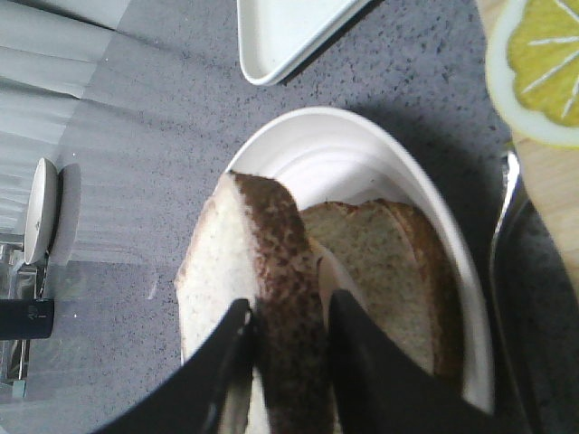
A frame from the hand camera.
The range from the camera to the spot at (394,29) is 20 cm.
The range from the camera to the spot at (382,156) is 17 cm.
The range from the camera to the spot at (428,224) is 15 cm.
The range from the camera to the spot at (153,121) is 46 cm.
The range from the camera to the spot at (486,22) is 15 cm.
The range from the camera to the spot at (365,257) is 17 cm.
